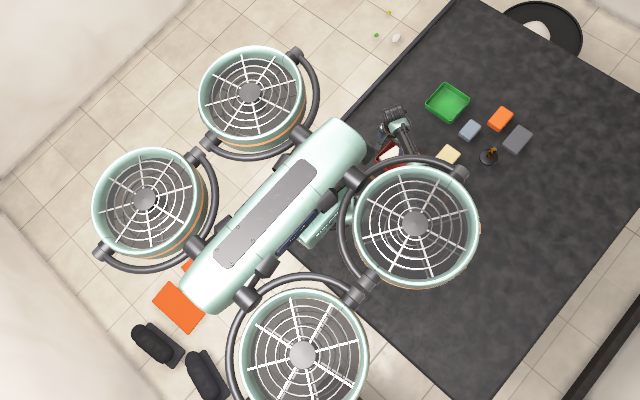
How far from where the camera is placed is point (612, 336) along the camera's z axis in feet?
6.893

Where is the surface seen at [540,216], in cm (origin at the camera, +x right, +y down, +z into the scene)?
(80.6, 6.0, 158.1)

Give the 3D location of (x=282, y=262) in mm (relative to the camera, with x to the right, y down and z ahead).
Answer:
(-212, 353, 2439)

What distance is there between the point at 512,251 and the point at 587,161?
455mm

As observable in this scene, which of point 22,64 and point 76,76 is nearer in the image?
point 22,64

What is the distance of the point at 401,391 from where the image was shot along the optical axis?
2179mm

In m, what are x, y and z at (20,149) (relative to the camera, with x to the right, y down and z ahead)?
(-1.924, -0.324, 2.777)

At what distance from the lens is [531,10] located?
237.2 cm

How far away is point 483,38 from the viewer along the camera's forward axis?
5.962 ft

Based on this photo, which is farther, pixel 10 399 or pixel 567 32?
pixel 567 32

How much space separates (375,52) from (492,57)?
109.2 cm

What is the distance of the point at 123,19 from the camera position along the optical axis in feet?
9.002

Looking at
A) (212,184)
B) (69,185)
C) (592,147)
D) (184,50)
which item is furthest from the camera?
(184,50)

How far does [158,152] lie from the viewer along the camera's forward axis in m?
0.962

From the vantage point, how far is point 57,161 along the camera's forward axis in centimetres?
280.2

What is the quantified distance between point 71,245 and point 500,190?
7.943ft

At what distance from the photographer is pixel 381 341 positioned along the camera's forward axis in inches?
88.87

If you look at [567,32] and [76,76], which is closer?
[567,32]

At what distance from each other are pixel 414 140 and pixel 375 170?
869 mm

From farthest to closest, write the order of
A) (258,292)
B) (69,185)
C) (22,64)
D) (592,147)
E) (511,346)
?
(69,185) → (22,64) → (592,147) → (511,346) → (258,292)

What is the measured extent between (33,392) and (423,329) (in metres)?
1.461

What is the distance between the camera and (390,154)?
1684mm

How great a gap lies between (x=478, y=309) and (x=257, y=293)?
96.2 centimetres
